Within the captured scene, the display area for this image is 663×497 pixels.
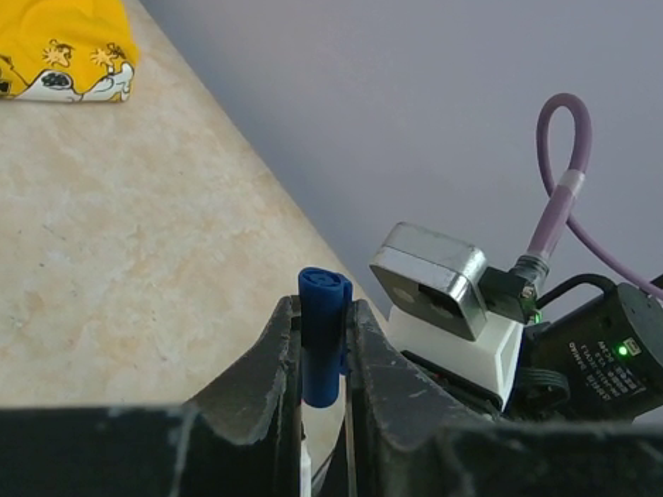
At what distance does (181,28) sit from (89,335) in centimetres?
59.5

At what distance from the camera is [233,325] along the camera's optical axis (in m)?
0.584

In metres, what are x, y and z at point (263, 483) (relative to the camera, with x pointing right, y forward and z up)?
(-0.007, 0.053, -0.023)

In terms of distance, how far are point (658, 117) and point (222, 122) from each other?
55.9 cm

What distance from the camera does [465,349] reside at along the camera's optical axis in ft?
0.739

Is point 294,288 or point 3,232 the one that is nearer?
point 3,232

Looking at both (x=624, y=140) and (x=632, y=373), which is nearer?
(x=632, y=373)

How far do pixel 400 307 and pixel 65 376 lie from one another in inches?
12.29

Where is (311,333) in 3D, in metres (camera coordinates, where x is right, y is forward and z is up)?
(-0.005, 0.144, -0.022)

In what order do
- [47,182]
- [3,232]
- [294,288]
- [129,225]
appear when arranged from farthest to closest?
[294,288]
[129,225]
[47,182]
[3,232]

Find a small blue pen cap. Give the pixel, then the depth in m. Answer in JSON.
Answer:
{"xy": [320, 333], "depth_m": 0.144}

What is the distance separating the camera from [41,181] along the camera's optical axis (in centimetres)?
51.6

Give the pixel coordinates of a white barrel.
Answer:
(306,496)

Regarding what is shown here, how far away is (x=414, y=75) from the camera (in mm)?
738

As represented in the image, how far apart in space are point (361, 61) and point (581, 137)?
573 mm

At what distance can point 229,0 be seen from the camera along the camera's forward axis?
2.714 feet

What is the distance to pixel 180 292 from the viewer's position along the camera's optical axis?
22.02 inches

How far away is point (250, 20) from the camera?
2.691 ft

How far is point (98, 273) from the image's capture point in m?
0.504
